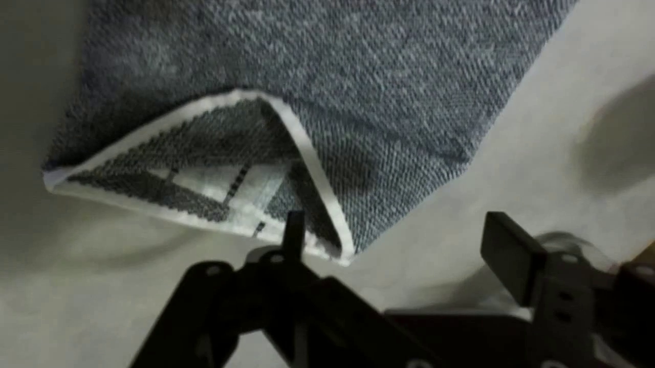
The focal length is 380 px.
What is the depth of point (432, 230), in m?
0.327
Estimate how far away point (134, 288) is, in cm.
29.9
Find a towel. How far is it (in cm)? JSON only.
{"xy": [260, 109], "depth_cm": 21.5}
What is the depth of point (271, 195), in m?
0.261
